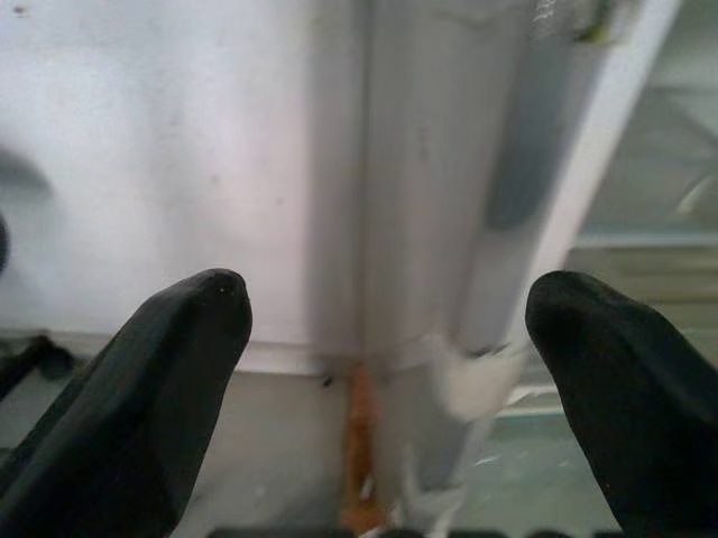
nearest to cam (the surface at (439, 355)|the surface at (149, 237)): The surface at (439, 355)
farther one between the surface at (314, 173) and the surface at (36, 331): The surface at (36, 331)
depth of the surface at (589, 183): 12.6 centimetres
depth to the surface at (332, 323): 85.3 centimetres
range the surface at (439, 355) to the surface at (332, 323): 67.3 centimetres
the surface at (290, 416) depth: 89.4 centimetres
